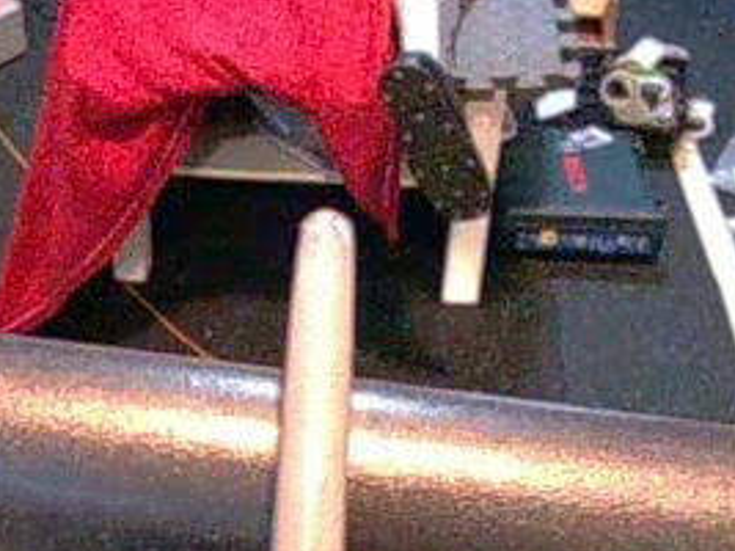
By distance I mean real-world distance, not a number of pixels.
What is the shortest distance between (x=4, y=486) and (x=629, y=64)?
1806mm

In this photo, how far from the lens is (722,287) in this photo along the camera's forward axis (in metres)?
1.473

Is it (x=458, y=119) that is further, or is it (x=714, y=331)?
(x=714, y=331)

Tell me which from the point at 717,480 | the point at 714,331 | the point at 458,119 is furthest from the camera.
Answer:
the point at 714,331

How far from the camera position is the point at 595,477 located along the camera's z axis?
0.272 feet

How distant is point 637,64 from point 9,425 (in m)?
1.809

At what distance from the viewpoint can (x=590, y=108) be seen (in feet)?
5.683

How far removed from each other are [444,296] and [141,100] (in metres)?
0.494

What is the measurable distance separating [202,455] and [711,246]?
1.527 metres

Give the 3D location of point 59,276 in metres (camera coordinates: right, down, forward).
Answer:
(-0.336, 0.000, 1.187)

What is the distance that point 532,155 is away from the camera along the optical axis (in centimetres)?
157.3

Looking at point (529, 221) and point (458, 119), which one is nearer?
point (458, 119)

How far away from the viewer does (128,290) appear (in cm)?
140.1

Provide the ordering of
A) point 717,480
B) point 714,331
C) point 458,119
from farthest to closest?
point 714,331 > point 458,119 > point 717,480

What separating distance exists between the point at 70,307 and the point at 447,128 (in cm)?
59.0

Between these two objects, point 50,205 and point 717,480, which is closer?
point 717,480

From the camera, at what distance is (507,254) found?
1.497 meters

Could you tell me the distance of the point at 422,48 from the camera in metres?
1.038

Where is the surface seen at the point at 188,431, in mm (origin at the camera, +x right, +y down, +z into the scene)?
(-14, 12, 84)

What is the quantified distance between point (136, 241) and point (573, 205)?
557 millimetres

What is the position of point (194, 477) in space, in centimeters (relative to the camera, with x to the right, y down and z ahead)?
(-1.3, 1.5, 8.3)

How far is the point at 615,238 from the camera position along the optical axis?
4.863 ft

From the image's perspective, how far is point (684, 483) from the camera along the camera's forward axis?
87mm
